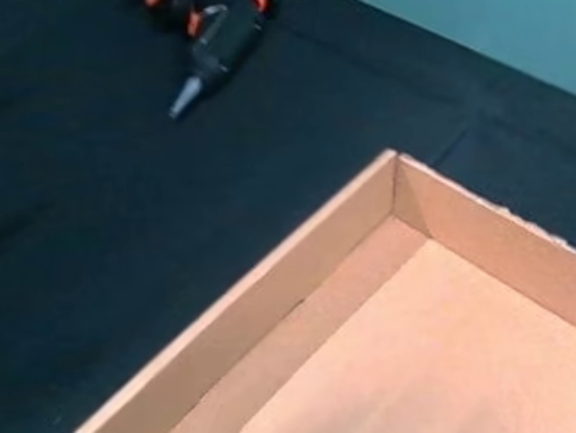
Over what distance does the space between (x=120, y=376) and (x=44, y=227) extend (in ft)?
0.319

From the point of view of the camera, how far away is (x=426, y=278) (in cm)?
30.0

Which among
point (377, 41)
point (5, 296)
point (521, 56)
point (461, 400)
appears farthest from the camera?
point (521, 56)

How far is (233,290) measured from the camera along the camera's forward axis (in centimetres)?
25.6

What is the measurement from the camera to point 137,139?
370 mm

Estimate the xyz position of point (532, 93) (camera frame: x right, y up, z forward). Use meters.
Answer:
(0.136, 0.068, 0.374)

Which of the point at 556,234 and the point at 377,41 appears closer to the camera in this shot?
the point at 556,234

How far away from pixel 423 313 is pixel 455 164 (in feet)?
0.307

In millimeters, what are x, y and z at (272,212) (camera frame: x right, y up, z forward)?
(-8, 2, 333)

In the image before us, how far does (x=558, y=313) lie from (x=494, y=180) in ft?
0.267

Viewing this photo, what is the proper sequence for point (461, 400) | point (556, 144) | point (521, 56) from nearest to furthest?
point (461, 400)
point (556, 144)
point (521, 56)

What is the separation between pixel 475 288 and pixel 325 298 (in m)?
0.067

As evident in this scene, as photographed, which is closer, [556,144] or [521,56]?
[556,144]

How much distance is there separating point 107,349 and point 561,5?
0.562 metres

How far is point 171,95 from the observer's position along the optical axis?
15.42 inches

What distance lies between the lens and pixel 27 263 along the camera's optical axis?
0.319 m

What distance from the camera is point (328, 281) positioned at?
0.988 feet

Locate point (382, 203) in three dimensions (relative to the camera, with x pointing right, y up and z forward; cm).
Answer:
(4.4, 0.6, 31.0)

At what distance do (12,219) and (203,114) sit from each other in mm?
118

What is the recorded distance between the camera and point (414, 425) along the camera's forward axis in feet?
0.842

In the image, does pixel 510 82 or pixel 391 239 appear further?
pixel 510 82

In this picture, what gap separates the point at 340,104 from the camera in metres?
0.380

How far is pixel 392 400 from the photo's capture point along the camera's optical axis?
264mm
